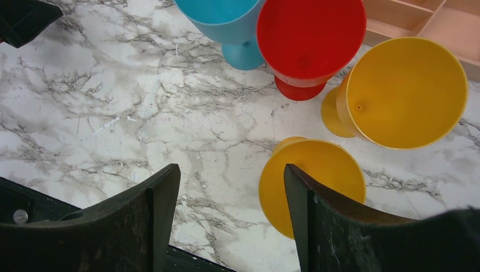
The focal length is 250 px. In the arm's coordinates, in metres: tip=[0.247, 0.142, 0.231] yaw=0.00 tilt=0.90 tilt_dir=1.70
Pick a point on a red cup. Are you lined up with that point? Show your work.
Red cup: at (311, 30)
Where the gripper would land if it went straight down: (263, 151)
Gap right in the image ≈ 0.057 m
Gap up in the image ≈ 0.120 m
Image right, in the arm's axes = (cos(yaw), sin(yaw)) = (cos(0.00), sin(0.00)) = (1.000, 0.000)
Image up, in the arm's axes = (-sin(yaw), cos(yaw)) = (0.000, 1.000)
Move = gap right · image right + gap up · image up = 0.057 · (1.000, 0.000) + 0.120 · (0.000, 1.000) = (0.057, 0.120) m
Goal = tip + move = (0.247, 0.142) + (0.057, 0.120) = (0.304, 0.262) m
Length of the move = √(0.057² + 0.120²) = 0.133 m
Lined up (within 0.02 m)? 0.133 ≥ 0.02, so no
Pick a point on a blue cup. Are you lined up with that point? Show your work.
Blue cup: at (235, 22)
Where the gripper would land if it went straight down: (263, 151)
Gap right in the image ≈ -0.007 m
Gap up in the image ≈ 0.115 m
Image right, in the arm's axes = (cos(yaw), sin(yaw)) = (cos(0.00), sin(0.00)) = (1.000, 0.000)
Image up, in the arm's axes = (-sin(yaw), cos(yaw)) = (0.000, 1.000)
Move = gap right · image right + gap up · image up = -0.007 · (1.000, 0.000) + 0.115 · (0.000, 1.000) = (-0.007, 0.115) m
Goal = tip + move = (0.247, 0.142) + (-0.007, 0.115) = (0.240, 0.257) m
Length of the move = √((-0.007)² + 0.115²) = 0.115 m
Lined up (within 0.02 m)? 0.115 ≥ 0.02, so no
